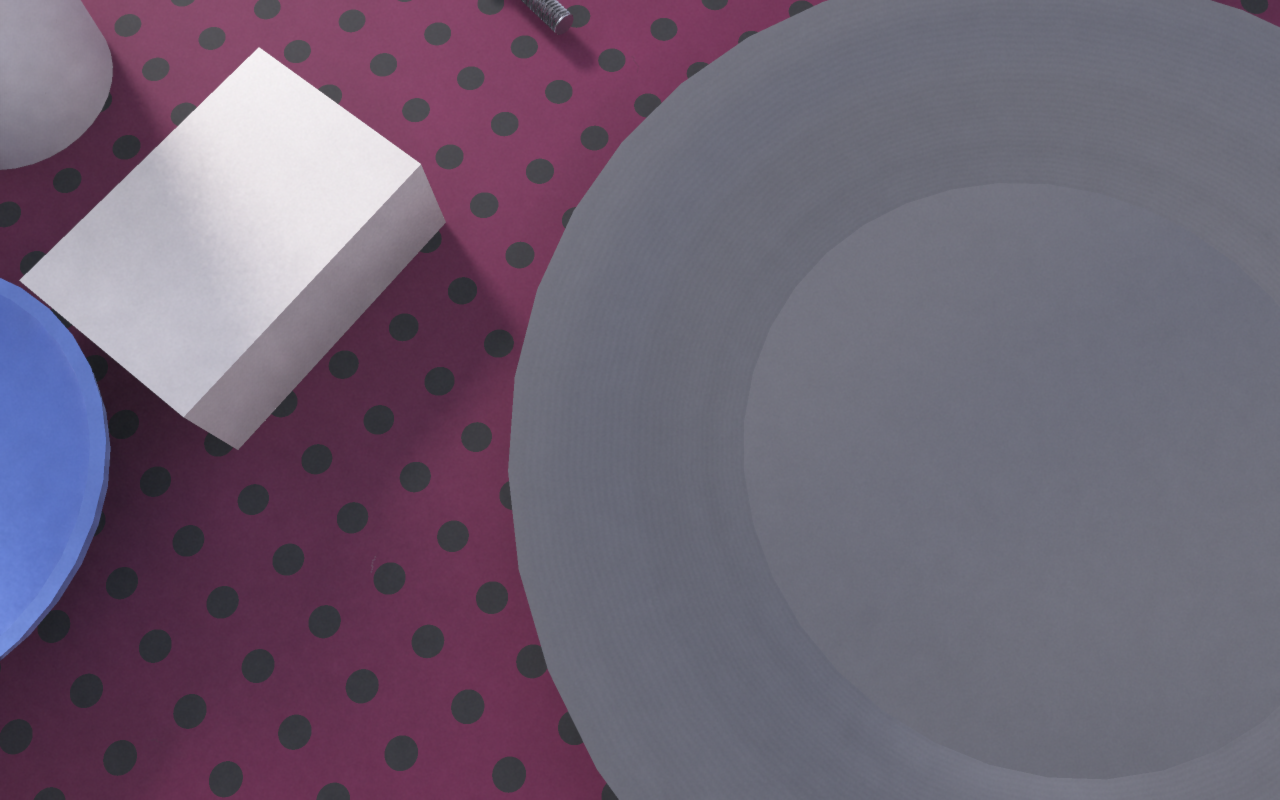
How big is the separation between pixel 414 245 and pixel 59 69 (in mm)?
87

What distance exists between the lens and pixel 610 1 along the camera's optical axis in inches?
9.67

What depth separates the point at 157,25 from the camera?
24.5cm

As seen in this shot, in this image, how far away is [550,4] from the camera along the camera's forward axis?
23.6 centimetres

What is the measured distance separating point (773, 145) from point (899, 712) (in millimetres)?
122

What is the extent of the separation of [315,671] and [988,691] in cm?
13.4

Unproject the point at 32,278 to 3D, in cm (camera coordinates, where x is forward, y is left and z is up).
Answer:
(19.7, 12.1, 2.4)

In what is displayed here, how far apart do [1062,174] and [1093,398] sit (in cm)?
5.3

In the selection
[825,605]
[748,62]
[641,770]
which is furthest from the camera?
[748,62]

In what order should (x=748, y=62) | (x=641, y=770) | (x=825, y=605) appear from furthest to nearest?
(x=748, y=62) > (x=825, y=605) > (x=641, y=770)

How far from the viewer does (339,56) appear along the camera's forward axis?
24.2 centimetres

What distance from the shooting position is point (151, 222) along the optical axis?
7.89 inches

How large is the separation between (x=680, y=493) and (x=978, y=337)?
74 mm

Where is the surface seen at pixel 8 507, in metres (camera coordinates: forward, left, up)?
(0.206, 0.131, -0.022)

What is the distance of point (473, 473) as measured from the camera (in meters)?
0.21

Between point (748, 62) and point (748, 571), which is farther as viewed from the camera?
point (748, 62)

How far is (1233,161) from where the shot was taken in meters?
0.22

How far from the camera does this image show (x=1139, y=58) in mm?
223

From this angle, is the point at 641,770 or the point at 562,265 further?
the point at 562,265

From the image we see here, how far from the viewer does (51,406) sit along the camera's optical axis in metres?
0.21

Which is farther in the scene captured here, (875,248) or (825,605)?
(875,248)

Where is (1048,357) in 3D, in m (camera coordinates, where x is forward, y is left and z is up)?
(0.213, -0.088, 0.009)

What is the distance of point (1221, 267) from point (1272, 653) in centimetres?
8.3
